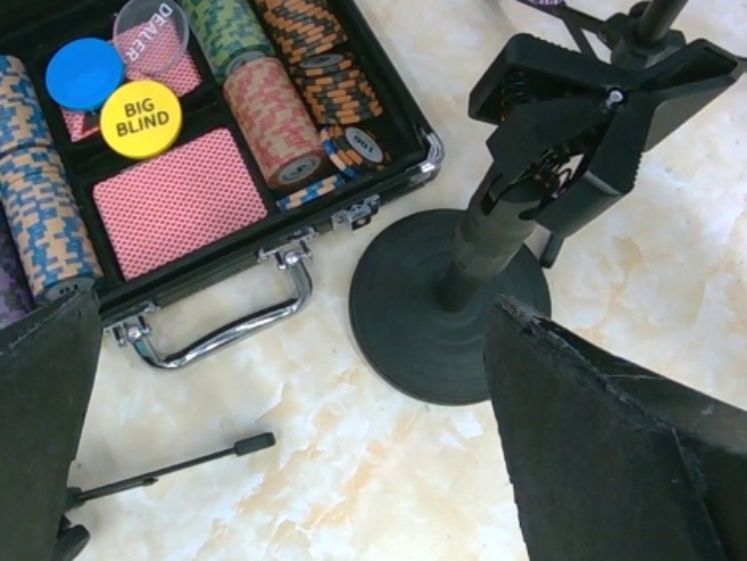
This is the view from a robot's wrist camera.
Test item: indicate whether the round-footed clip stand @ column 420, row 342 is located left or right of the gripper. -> right
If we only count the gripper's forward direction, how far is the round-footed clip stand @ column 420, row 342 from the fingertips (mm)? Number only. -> 108
